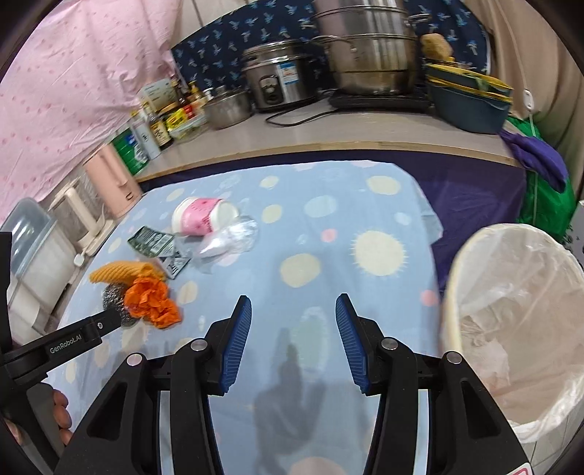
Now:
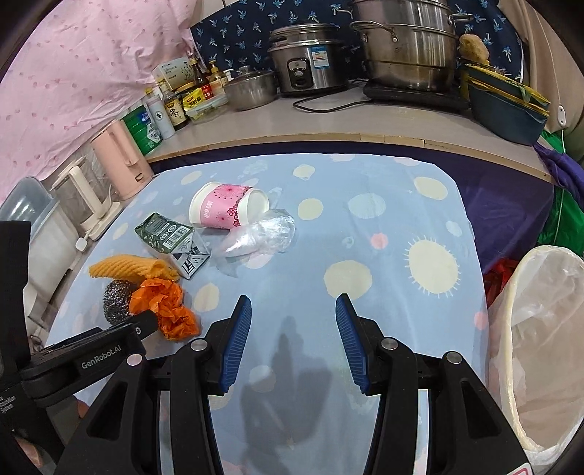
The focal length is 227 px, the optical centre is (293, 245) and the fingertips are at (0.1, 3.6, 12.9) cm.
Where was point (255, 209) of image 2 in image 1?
[225, 217]
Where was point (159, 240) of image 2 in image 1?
[147, 247]
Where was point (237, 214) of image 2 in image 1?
[209, 222]
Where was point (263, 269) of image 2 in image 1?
[232, 266]
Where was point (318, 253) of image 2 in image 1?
[277, 250]
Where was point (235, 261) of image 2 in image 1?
[209, 261]
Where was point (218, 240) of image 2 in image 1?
[196, 246]
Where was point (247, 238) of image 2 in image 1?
[218, 241]
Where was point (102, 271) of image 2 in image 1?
[100, 276]
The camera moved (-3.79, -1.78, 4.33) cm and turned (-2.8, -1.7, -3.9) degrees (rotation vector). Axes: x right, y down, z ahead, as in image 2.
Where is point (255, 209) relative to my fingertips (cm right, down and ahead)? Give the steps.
Match in image 1: (225, 217)
Lens distortion: too large to triangulate
Depth ≈ 25.7 cm
Right of the camera = (x − centre x) × depth / focal length = (255 − 293) × 25.7 / 227 = -4.3 cm
Down from the camera = (y − centre y) × depth / focal length = (209 − 245) × 25.7 / 227 = -4.1 cm
Offset = (right, down, depth) − fingertips = (-4.3, -4.1, 25.7) − (0.1, 3.6, 12.9) = (-4.4, -7.7, 12.8) cm
Is that point where the fingertips would close? no
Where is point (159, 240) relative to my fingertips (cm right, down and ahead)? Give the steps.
Match in image 1: (147, 247)
Lens distortion: large, but it has little effect on this depth
With the camera's turn undone = (147, 247) rotated by (2.8, 1.7, 3.9) degrees = (157, 226)
Shift in y = 226 − 240 = -14 px
Pixels from centre = 226 − 245 = -19 px
Depth = (focal length × move down − pixels from centre × move ahead) / shift = (227 × (-1.78) − (-19) × 4.33) / (-14) = (-404.06 − (-82.27)) / (-14) = -321.79 / (-14) = 23.0 cm
Right of the camera ≈ -15.6 cm
Down from the camera ≈ -0.6 cm
Offset = (right, down, depth) − fingertips = (-15.6, -0.6, 23.0) − (0.1, 3.6, 12.9) = (-15.7, -4.2, 10.1) cm
Is that point where the fingertips would close? no
